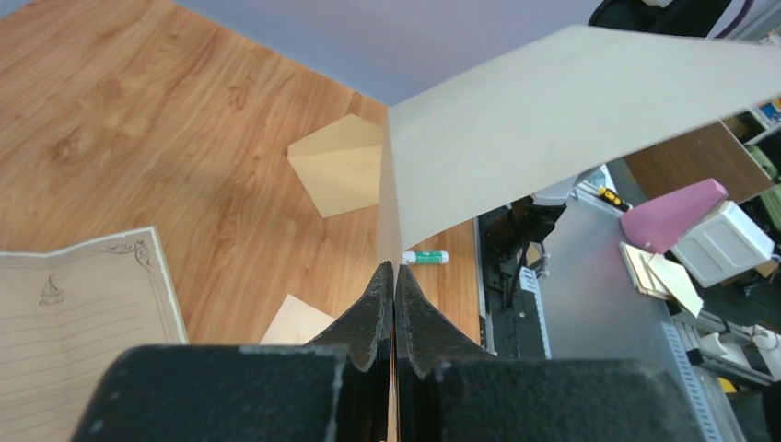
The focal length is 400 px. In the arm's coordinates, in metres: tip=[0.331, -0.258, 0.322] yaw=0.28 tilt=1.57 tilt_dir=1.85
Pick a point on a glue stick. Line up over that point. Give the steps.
Glue stick: at (437, 257)
Spot straight below the gripper: (255, 434)
Gap right in the image ≈ 0.205 m
Gap up in the image ≈ 0.253 m
Image right, in the arm's axes = (cos(yaw), sin(yaw)) = (cos(0.28), sin(0.28)) = (0.961, 0.276)
Image up, in the arm's axes = (-sin(yaw), cos(yaw)) = (-0.276, 0.961)
Move = gap right × image right + gap up × image up = 0.205 × (0.961, 0.276) + 0.253 × (-0.276, 0.961) = (0.127, 0.300) m
New position = tip + move = (0.331, -0.258) + (0.127, 0.300) = (0.458, 0.042) m
Length of the move = √(0.127² + 0.300²) = 0.326 m
Lined up to begin with (within 0.02 m)? 0.326 ≥ 0.02, so no
